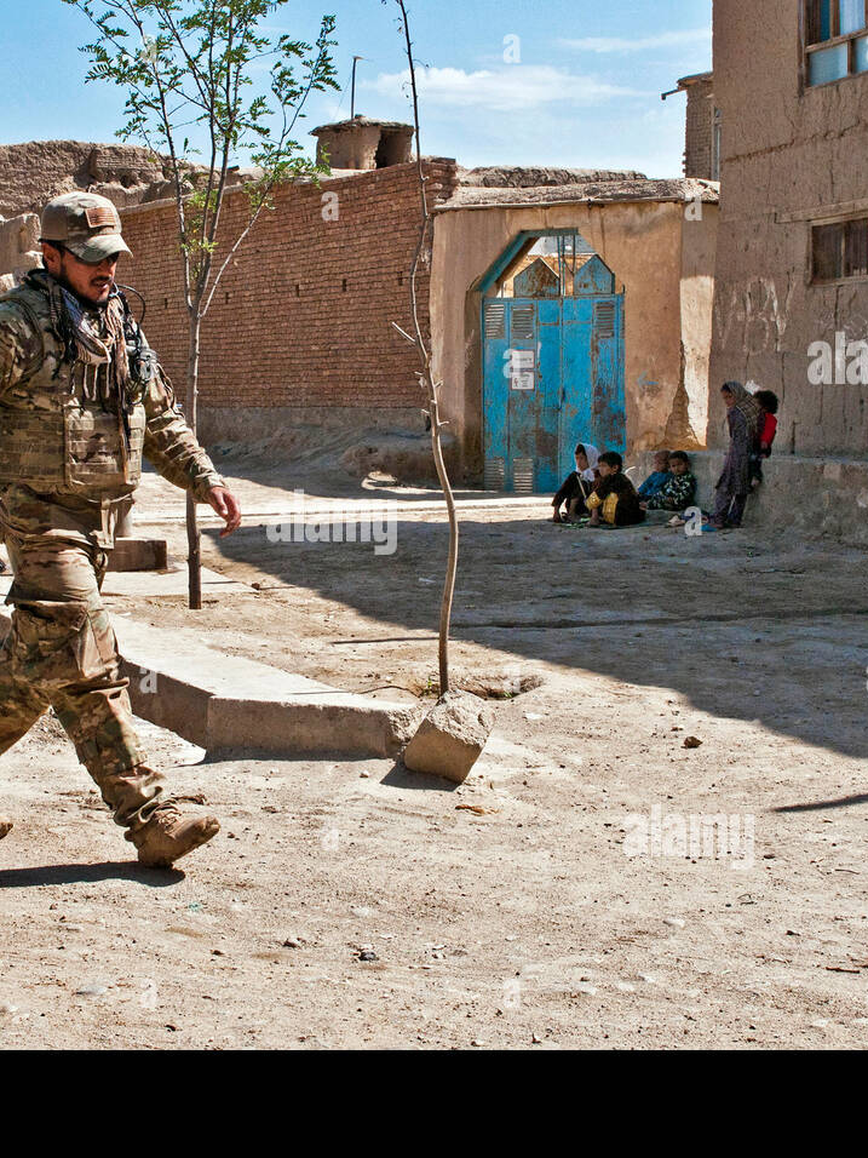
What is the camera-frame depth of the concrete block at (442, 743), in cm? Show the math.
Edge pixels: (472, 695), (426, 773)
Actual size across the line of sight ≈ 28.5 cm
Size in the image = √((472 − 426)² + (773 − 695)²) = 91 px
Focal length ≈ 1490 px
Depth = focal length × actual size / size in the image = 1490 × 28.5 / 91 = 466.6 cm
